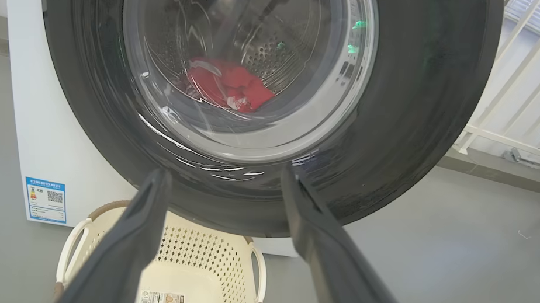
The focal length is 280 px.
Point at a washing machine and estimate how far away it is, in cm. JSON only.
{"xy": [324, 48], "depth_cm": 40.4}
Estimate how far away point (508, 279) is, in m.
0.811
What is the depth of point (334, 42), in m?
0.383
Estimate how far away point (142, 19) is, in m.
0.370
